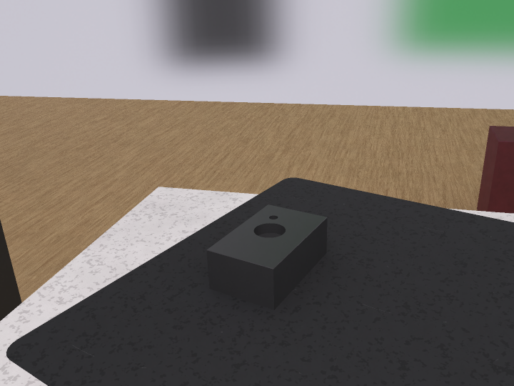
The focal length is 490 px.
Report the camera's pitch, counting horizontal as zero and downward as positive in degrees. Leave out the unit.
23
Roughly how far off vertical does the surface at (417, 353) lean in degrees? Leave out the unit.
90
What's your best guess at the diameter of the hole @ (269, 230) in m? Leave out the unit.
0.030
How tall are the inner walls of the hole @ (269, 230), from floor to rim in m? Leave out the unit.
0.011
